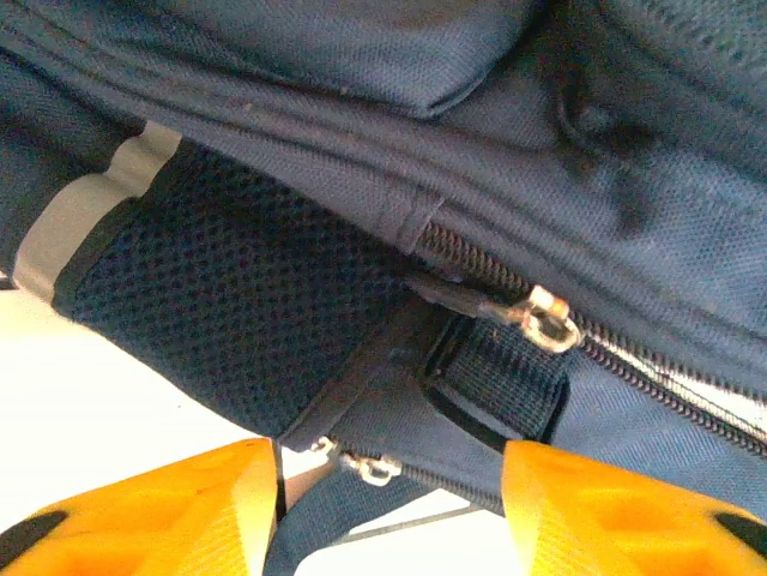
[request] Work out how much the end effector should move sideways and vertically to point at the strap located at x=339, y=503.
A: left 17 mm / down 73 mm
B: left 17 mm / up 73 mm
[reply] A
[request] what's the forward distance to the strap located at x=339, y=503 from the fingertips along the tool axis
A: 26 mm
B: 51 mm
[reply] B
